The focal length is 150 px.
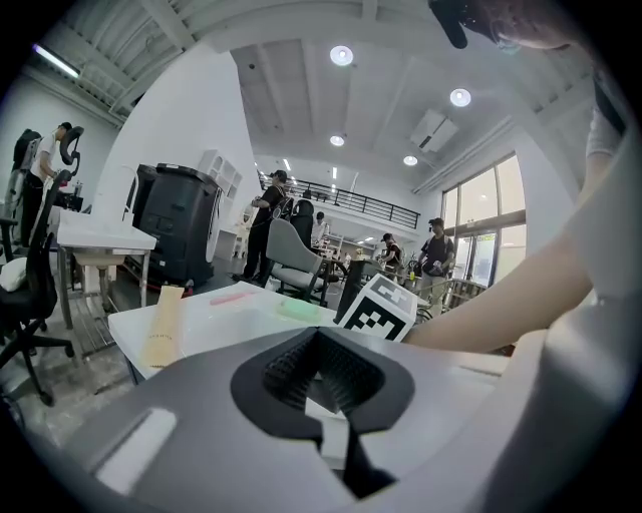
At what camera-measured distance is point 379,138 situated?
494.9 cm

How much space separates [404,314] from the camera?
0.430 feet

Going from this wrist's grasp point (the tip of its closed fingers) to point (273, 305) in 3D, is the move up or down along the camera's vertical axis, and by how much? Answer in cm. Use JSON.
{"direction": "down", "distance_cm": 9.1}

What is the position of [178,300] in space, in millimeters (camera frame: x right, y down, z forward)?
(-263, 92, 225)

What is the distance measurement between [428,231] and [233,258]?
6.694m

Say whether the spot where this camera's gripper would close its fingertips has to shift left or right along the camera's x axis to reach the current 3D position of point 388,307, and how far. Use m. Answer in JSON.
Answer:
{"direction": "right", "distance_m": 0.066}

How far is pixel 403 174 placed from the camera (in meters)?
5.834

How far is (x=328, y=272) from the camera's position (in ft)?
3.436

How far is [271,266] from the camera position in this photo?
1.198 meters

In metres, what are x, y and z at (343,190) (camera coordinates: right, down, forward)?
(1.273, -2.757, 6.409)

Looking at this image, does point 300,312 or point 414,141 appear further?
point 414,141

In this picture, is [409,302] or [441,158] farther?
[441,158]

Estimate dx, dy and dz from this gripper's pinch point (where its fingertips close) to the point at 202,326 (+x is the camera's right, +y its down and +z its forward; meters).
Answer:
(-0.203, 0.074, 0.101)

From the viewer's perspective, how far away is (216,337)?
0.685ft

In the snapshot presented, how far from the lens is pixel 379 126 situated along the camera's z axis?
4.434 m

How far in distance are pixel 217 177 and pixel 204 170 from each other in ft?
0.909

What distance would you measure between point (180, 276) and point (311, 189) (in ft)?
21.480

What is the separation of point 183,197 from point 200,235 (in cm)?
35.5

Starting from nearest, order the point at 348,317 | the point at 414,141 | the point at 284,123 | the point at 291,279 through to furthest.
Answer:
the point at 348,317 < the point at 291,279 < the point at 414,141 < the point at 284,123

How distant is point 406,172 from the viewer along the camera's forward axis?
575.6 cm

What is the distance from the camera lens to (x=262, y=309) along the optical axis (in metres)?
0.361

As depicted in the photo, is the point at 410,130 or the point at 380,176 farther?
the point at 380,176

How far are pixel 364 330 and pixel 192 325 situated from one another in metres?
0.265

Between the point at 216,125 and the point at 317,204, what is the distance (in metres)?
4.612

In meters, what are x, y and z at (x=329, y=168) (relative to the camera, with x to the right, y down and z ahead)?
(0.673, -3.878, 6.458)

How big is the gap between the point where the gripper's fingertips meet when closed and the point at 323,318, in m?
0.314

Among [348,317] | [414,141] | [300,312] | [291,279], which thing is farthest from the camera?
[414,141]
